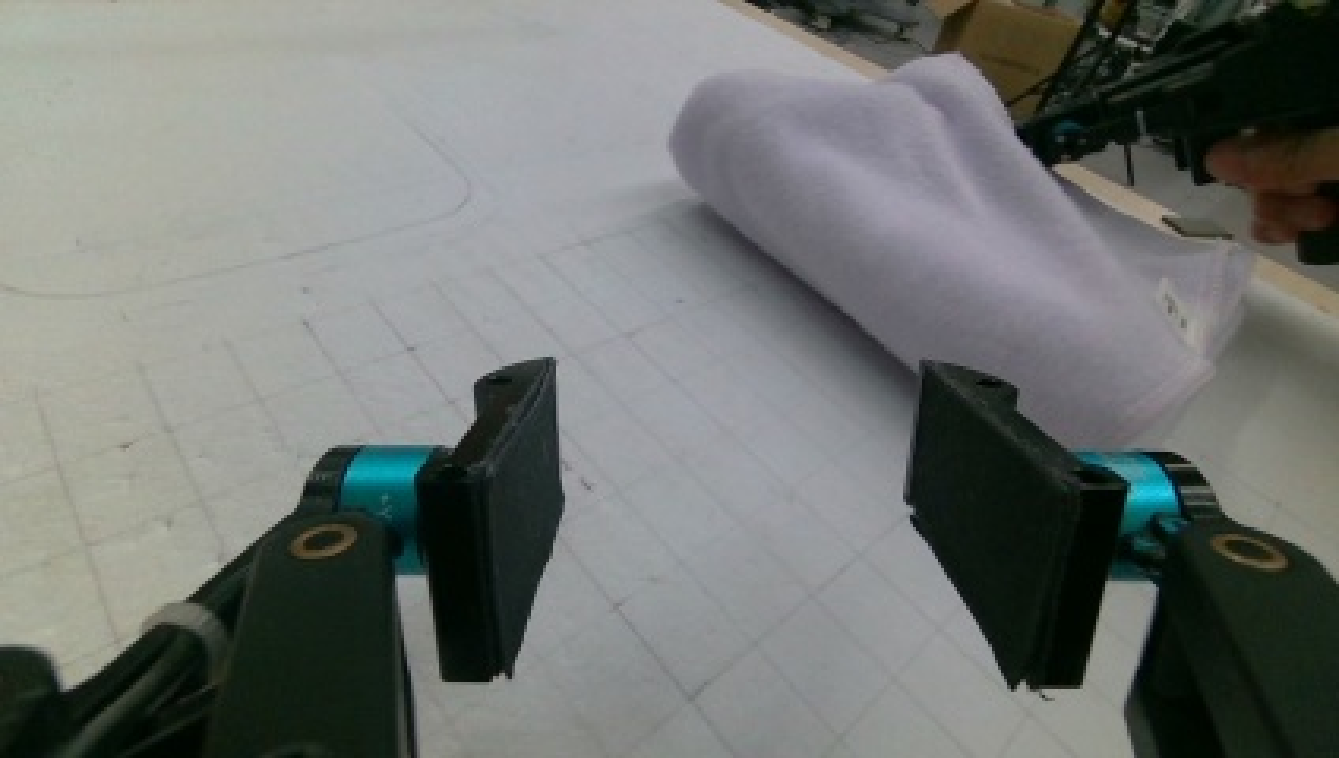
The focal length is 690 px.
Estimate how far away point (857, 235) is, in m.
0.22
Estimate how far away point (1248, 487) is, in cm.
22.3
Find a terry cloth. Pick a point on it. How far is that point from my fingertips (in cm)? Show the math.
Where the fingertips would meet: at (728, 424), depth: about 11.4 cm
Terry cloth: at (876, 178), depth: about 23.0 cm
Ahead = object depth - fingertip depth = 23.0 - 11.4 = 11.6 cm
Right of the fingertips: about 6.0 cm
Down from the fingertips: about -7.5 cm
Straight-line distance = sqrt(ahead^2 + right^2 + down^2) = sqrt(11.6^2 + 6.0^2 + (-7.5)^2) = 15.1 cm
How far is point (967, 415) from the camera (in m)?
0.09
